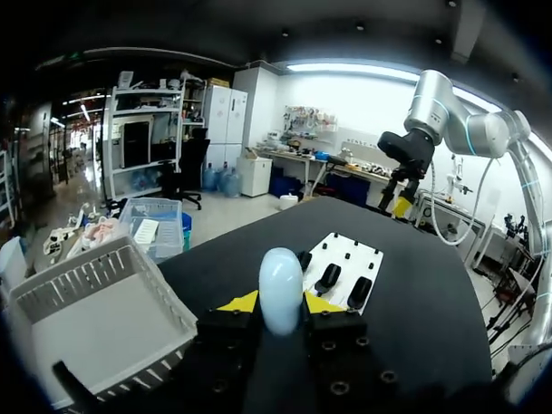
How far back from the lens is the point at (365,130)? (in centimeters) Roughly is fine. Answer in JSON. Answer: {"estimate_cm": 277}
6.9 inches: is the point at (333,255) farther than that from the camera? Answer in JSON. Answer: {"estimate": true}
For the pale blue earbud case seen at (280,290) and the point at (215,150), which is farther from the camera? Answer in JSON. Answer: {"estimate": "point at (215,150)"}
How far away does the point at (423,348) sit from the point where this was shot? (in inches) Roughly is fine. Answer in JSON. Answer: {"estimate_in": 7}
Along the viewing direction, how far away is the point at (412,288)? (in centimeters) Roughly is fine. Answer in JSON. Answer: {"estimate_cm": 32}
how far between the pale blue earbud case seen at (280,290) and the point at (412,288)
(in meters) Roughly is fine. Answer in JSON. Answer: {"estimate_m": 0.40}
